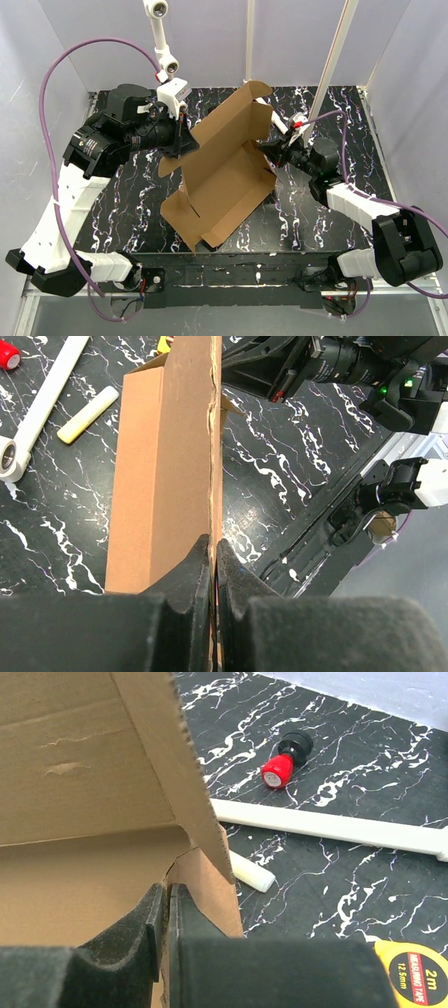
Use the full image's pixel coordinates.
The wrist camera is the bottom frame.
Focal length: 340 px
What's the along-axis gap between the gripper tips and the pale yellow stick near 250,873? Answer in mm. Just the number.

124

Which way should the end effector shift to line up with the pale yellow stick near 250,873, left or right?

right

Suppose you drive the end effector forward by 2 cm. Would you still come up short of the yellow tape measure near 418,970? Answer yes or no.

No

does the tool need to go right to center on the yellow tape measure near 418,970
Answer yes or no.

Yes

